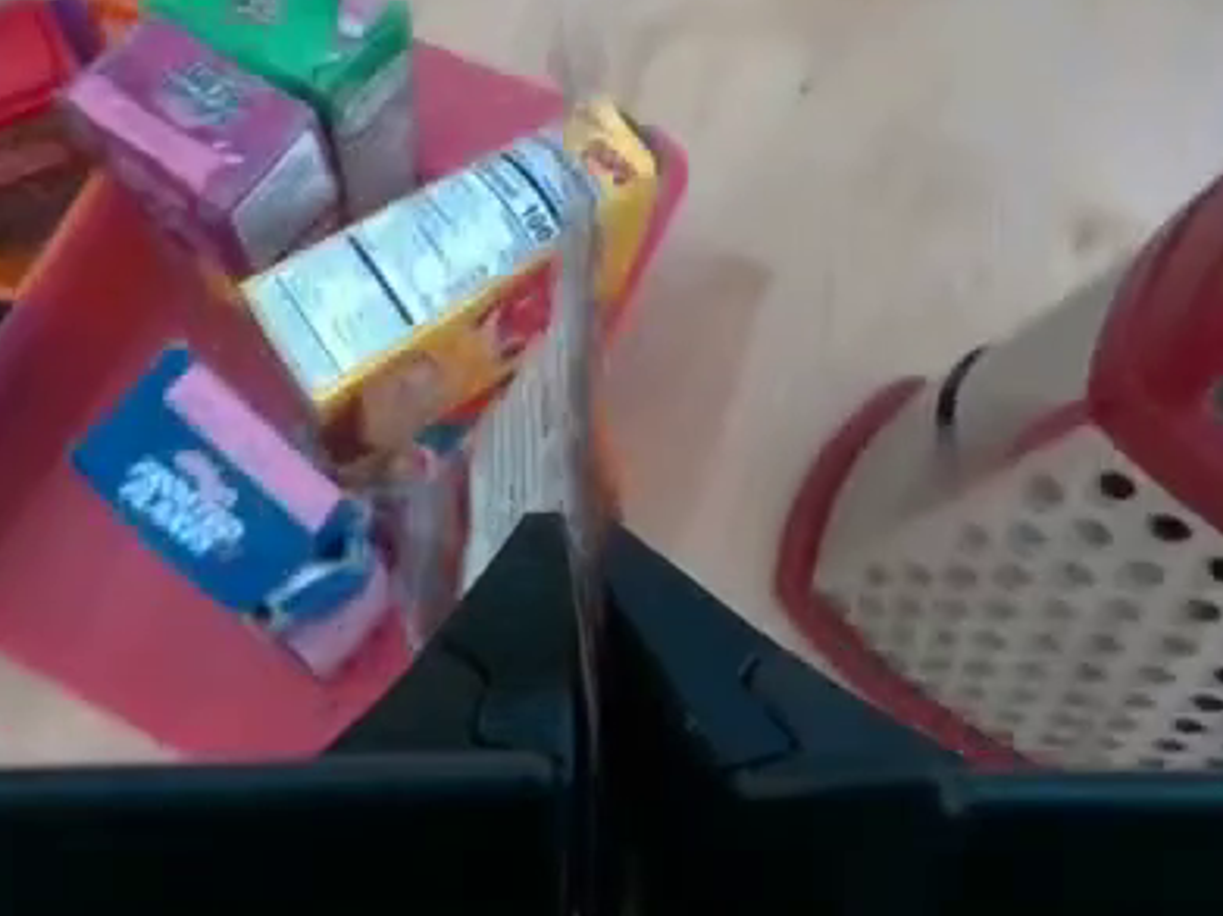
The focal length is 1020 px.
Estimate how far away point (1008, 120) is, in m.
0.44
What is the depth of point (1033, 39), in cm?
45.4
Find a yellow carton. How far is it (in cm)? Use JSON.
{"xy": [405, 311], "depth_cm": 27.2}
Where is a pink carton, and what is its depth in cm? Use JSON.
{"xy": [201, 132], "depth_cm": 29.4}
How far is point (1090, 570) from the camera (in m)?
0.23
